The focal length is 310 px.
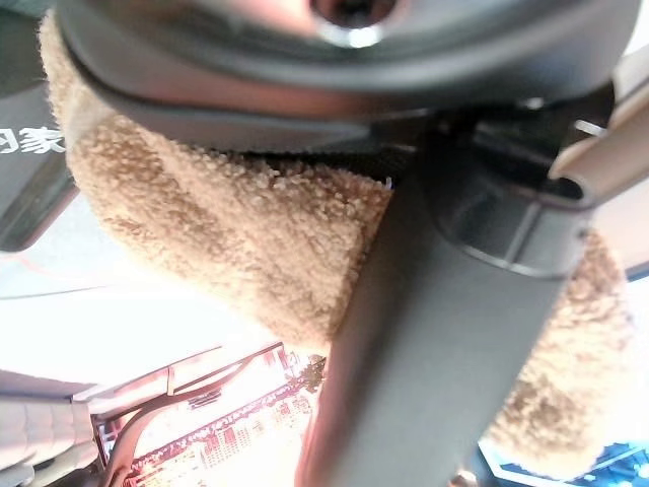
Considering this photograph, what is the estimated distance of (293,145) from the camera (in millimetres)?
64

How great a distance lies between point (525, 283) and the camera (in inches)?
2.01

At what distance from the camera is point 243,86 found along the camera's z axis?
0.051 metres

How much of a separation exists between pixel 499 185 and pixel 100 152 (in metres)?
0.090

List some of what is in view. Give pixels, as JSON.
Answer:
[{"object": "cloth", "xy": [203, 224]}]

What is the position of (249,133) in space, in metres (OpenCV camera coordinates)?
(-0.018, -0.025, 0.062)

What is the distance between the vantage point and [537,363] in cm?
7.2

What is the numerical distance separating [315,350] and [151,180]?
0.199 feet

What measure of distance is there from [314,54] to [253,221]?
0.129 feet

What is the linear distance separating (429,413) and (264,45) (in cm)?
7.6

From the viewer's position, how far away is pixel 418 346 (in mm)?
60

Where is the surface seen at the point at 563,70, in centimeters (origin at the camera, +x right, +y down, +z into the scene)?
(3.2, -2.7, 4.5)

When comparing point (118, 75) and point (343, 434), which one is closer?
point (118, 75)

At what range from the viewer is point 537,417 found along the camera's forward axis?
7.4 cm

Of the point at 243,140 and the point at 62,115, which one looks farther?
the point at 62,115

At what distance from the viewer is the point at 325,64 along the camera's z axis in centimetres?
4.8

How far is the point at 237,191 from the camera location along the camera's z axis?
72 mm
